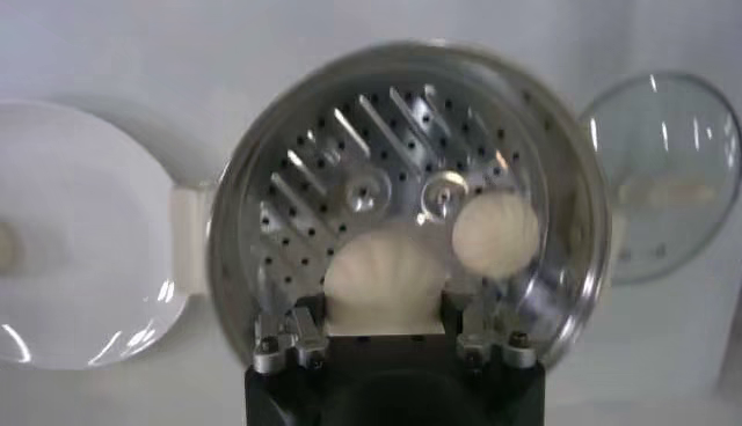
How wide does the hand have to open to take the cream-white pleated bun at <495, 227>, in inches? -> 2.9 in
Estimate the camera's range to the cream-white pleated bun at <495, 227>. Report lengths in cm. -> 32.2 cm
